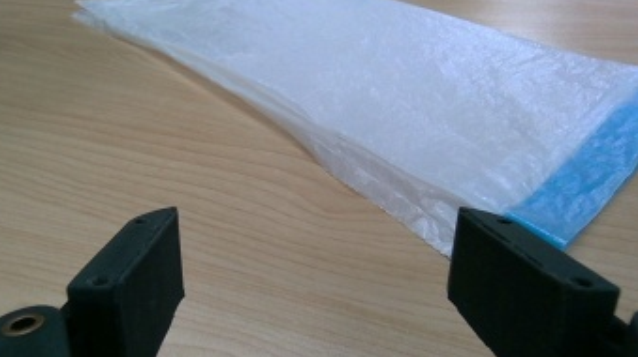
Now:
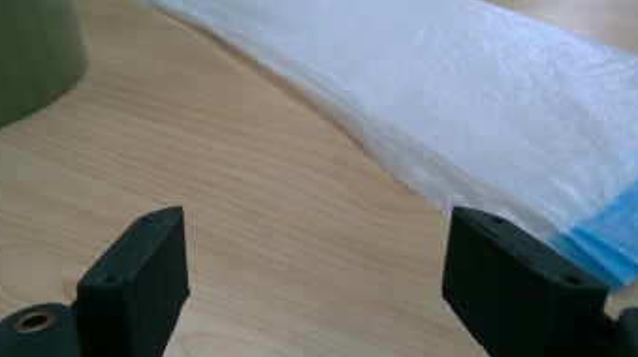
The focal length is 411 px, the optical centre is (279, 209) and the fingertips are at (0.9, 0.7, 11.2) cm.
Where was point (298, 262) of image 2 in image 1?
[250, 268]
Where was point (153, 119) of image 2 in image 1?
[108, 143]
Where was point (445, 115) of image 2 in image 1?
[388, 118]
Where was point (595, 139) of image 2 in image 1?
[525, 131]
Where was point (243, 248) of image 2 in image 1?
[198, 261]
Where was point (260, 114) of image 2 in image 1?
[214, 131]
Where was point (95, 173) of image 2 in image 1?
[53, 200]
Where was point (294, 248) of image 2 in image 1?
[246, 256]
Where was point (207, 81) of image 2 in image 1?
[161, 102]
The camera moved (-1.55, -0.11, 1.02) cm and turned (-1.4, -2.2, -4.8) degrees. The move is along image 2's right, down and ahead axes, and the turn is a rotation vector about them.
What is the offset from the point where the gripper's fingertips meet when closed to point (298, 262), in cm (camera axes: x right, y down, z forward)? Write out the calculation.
Match in image 1: (250, 268)
Lens distortion: small
Corrected for the turn = (250, 268) rotated by (1.4, 2.2, 4.8) degrees = (261, 256)
Shift in x = 261 - 298 = -37 px
Pixels from centre = 261 - 279 = -18 px
Depth = (focal length * move right - pixels from centre * move ahead) / shift = (411 * (-1.55) - (-18) * 1.02) / (-37) = (-637.05 - (-18.36)) / (-37) = -618.69 / (-37) = 16.7 cm
Right of the camera = (x - centre x) * depth / focal length = (298 - 279) * 16.7 / 411 = 0.8 cm
Down from the camera = (y - centre y) * depth / focal length = (262 - 209) * 16.7 / 411 = 2.2 cm
From the fingertips = (right, down, depth) - fingertips = (0.8, 2.2, 16.7) - (0.9, 0.7, 11.2) = (-0.1, 1.5, 5.5) cm
Between the fingers? no
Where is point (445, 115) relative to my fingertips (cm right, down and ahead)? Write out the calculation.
Match in image 1: (388, 118)
Lens distortion: small
Corrected for the turn = (388, 118) rotated by (1.4, 2.2, 4.8) degrees = (414, 117)
Shift in x = 414 - 445 = -31 px
Pixels from centre = 414 - 279 = 135 px
Depth = (focal length * move right - pixels from centre * move ahead) / shift = (411 * (-1.55) - 135 * 1.02) / (-31) = (-637.05 - 137.7) / (-31) = -774.75 / (-31) = 25.0 cm
Right of the camera = (x - centre x) * depth / focal length = (445 - 279) * 25.0 / 411 = 10.1 cm
Down from the camera = (y - centre y) * depth / focal length = (115 - 209) * 25.0 / 411 = -5.7 cm
From the fingertips = (right, down, depth) - fingertips = (10.1, -5.7, 25.0) - (0.9, 0.7, 11.2) = (9.2, -6.4, 13.8) cm
Between the fingers? no
